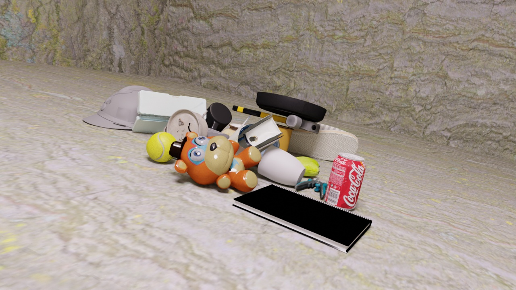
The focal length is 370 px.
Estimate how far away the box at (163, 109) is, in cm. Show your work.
Endpoints: (137, 101), (205, 110)
Real span ≈ 19.5 cm
Span in pixels = √((205 − 137)² + (110 − 101)²) = 69 px
Depth = focal length × real span ÷ span in pixels = 370 × 19.5 ÷ 69 = 104.6 cm
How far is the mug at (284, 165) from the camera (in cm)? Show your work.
Endpoints: (261, 156), (303, 176)
Real span ≈ 10.5 cm
Span in pixels = √((303 − 261)² + (176 − 156)²) = 47 px
Depth = focal length × real span ÷ span in pixels = 370 × 10.5 ÷ 47 = 82.7 cm
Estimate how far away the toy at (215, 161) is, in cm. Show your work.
Endpoints: (169, 152), (257, 164)
Real span ≈ 17.1 cm
Span in pixels = √((257 − 169)² + (164 − 152)²) = 89 px
Depth = focal length × real span ÷ span in pixels = 370 × 17.1 ÷ 89 = 71.1 cm
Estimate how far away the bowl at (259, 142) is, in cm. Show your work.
Endpoints: (273, 118), (240, 157)
Real span ≈ 13.2 cm
Span in pixels = √((273 − 240)² + (157 − 118)²) = 51 px
Depth = focal length × real span ÷ span in pixels = 370 × 13.2 ÷ 51 = 95.8 cm
